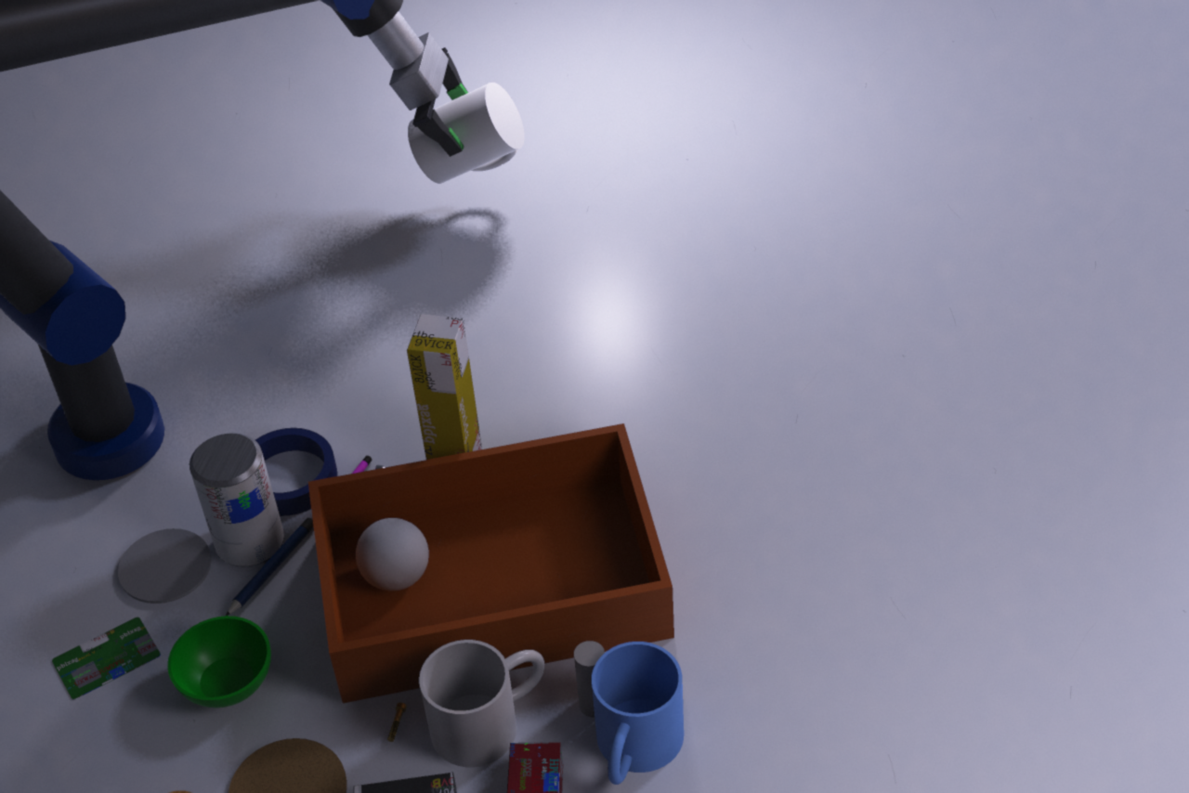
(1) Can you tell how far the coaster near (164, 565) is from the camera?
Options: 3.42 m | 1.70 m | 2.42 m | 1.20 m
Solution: 1.70 m
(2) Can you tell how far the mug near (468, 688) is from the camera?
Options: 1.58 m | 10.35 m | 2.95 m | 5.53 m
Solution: 1.58 m
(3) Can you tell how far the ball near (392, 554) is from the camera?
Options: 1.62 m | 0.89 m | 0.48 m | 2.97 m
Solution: 1.62 m
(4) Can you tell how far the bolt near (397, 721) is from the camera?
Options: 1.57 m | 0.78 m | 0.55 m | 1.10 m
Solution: 1.57 m
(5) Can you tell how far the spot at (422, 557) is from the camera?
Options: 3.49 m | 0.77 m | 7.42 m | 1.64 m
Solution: 1.64 m
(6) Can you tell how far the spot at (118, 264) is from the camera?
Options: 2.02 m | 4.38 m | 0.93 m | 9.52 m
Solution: 2.02 m
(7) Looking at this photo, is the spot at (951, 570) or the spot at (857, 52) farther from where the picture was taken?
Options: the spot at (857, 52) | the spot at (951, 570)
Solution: the spot at (857, 52)
